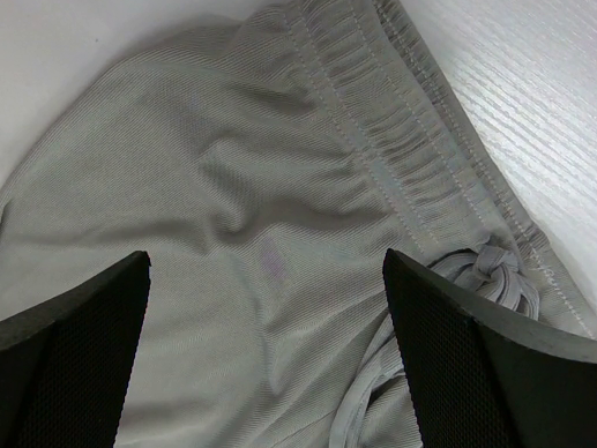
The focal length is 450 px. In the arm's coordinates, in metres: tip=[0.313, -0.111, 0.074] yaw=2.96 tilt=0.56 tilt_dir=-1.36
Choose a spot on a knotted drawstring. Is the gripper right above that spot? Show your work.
Knotted drawstring: pixel (489, 273)
Going straight down, the gripper lands at: (294, 203)
Gap right in the picture ≈ 0.080 m
Gap up in the picture ≈ -0.018 m
Picture right, in the arm's axes = (cos(yaw), sin(yaw)) = (cos(2.96), sin(2.96)) = (-0.984, 0.181)
Picture up, in the arm's axes = (-sin(yaw), cos(yaw)) = (-0.181, -0.984)
Move = gap right × picture right + gap up × picture up = 0.080 × (-0.984, 0.181) + (-0.018) × (-0.181, -0.984) = (-0.075, 0.032) m
Goal = tip + move = (0.313, -0.111) + (-0.075, 0.032) = (0.238, -0.079) m
Distance to move = √((-0.075)² + 0.032²) = 0.082 m
Lined up (within 0.02 m)? 0.082 ≥ 0.02, so no
